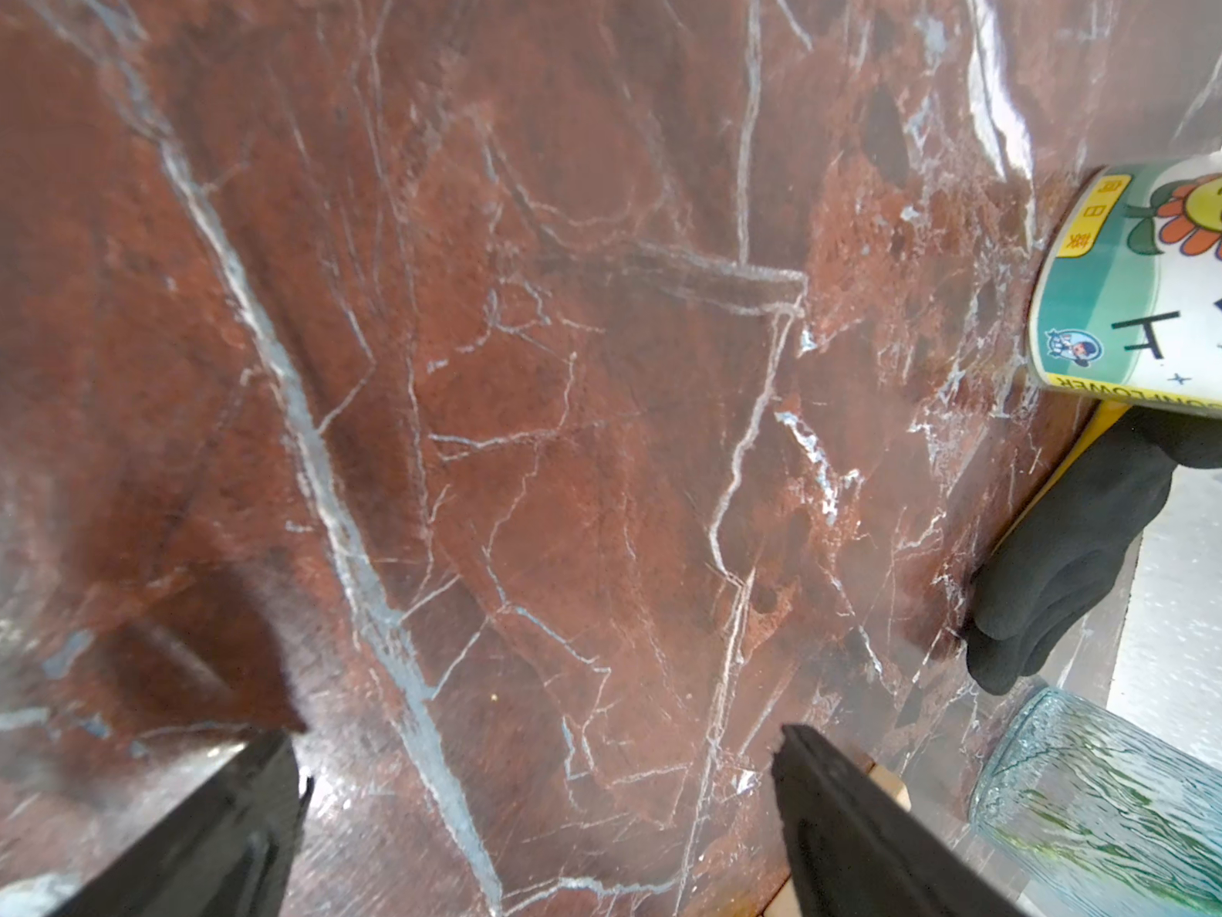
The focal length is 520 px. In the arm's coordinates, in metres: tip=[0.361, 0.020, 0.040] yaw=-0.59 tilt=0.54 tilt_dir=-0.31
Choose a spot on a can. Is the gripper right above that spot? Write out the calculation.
Can: at (1122, 339)
Going straight down, the gripper lands at: (474, 660)
Gap right in the image ~ 0.234 m
Gap up in the image ~ 0.058 m
Image right, in the arm's axes = (cos(yaw), sin(yaw)) = (cos(-0.59), sin(-0.59)) = (0.831, -0.556)
Image up, in the arm's axes = (-sin(yaw), cos(yaw)) = (0.556, 0.831)
Move = gap right * image right + gap up * image up = 0.234 * (0.831, -0.556) + 0.058 * (0.556, 0.831) = (0.227, -0.082) m
New position = tip + move = (0.361, 0.020) + (0.227, -0.082) = (0.588, -0.062) m
Length of the move = sqrt(0.227**2 + (-0.082)**2) = 0.241 m
Lined up (within 0.02 m)? 0.241 >= 0.02, so no
